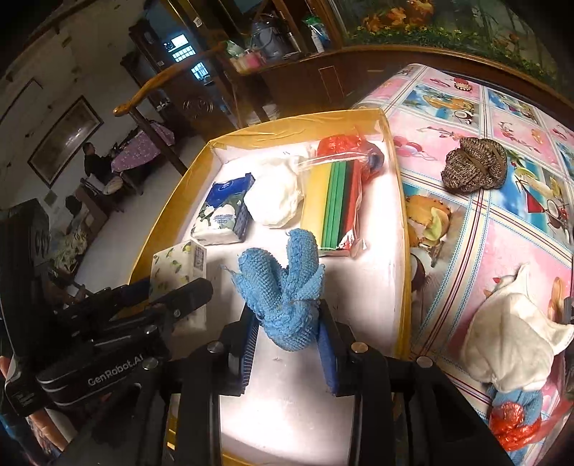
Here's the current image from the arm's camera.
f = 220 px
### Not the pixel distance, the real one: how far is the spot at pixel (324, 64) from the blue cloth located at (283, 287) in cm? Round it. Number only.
146

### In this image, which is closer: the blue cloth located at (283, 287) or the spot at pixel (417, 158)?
blue cloth located at (283, 287)

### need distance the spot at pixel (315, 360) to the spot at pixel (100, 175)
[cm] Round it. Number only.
386

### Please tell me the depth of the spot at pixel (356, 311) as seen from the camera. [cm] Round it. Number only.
14

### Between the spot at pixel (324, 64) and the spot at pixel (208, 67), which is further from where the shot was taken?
spot at pixel (208, 67)

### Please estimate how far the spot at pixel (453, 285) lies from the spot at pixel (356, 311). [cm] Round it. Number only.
8

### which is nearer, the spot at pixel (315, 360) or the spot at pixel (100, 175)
spot at pixel (315, 360)

